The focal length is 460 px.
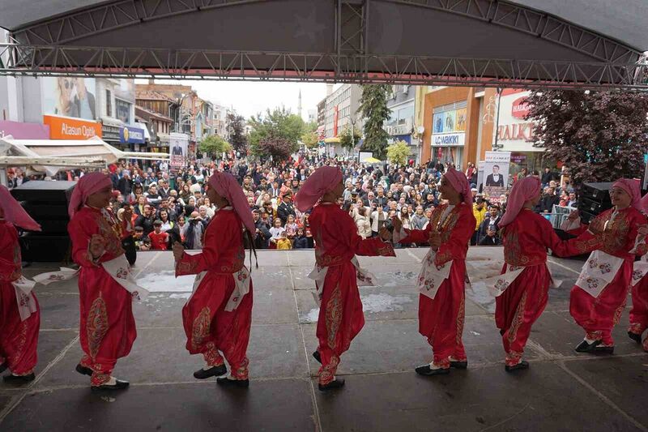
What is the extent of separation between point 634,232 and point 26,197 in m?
7.51

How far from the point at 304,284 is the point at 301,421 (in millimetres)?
3271

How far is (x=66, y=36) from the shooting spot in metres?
6.90

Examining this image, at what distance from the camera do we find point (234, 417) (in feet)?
10.1

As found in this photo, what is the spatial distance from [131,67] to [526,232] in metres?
6.48

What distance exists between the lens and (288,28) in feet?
22.8

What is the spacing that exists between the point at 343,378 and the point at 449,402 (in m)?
0.81

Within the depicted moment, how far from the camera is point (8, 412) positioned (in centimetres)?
310

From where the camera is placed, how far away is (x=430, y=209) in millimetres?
11625

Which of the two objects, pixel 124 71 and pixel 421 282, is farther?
pixel 124 71

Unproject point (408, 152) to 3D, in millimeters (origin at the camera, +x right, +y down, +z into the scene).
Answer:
(5263, -3928, 28859)

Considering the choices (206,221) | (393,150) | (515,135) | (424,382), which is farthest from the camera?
(393,150)

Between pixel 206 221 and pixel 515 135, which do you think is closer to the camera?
pixel 206 221

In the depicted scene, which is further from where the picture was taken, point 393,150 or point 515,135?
point 393,150

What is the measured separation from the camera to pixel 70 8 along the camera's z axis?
656 centimetres

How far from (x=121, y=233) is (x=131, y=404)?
1298mm

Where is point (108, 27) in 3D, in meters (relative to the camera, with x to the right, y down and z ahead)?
(-3.15, -2.74, 6.77)

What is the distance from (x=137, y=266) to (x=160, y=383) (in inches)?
154

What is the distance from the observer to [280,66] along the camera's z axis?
305 inches

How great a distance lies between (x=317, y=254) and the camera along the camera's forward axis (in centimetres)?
343

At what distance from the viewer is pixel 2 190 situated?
131 inches

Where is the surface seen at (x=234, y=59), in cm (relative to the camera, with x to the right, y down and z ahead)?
(-142, -248, 735)

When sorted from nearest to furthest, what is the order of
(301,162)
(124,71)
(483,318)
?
(483,318)
(124,71)
(301,162)
